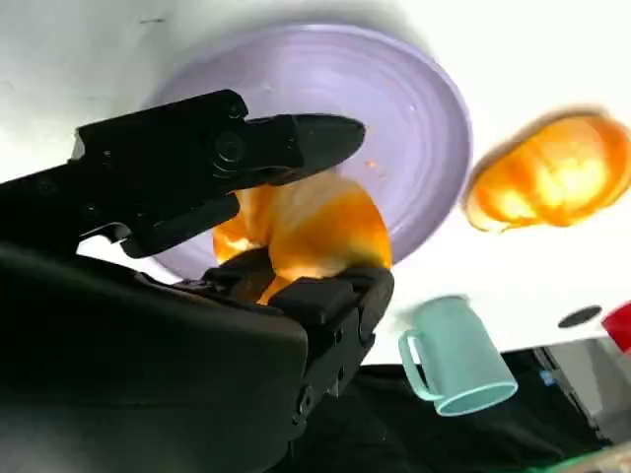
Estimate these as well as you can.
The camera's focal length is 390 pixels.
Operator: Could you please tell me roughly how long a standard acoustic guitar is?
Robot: A standard full-size acoustic guitar is about one metre long.
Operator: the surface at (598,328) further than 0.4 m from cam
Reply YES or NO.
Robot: YES
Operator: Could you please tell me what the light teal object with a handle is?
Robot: It is a mug, lying on its side.
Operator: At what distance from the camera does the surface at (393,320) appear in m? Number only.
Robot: 0.407
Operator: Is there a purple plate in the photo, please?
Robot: Yes, there is.
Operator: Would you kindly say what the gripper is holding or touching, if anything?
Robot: An orange-brown bread roll.
